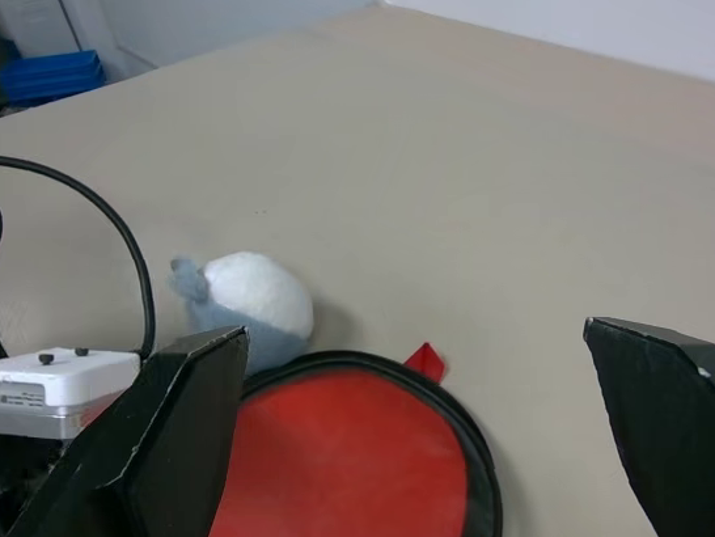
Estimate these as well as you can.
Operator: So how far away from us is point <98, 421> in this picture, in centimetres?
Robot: 6.5 cm
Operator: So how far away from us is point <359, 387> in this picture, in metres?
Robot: 0.299 m
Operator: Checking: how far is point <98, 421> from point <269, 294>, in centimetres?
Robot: 24.4 cm
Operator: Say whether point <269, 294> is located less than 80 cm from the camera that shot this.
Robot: yep
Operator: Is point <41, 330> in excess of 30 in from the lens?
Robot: nope
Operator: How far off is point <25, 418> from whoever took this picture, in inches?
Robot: 7.0 in
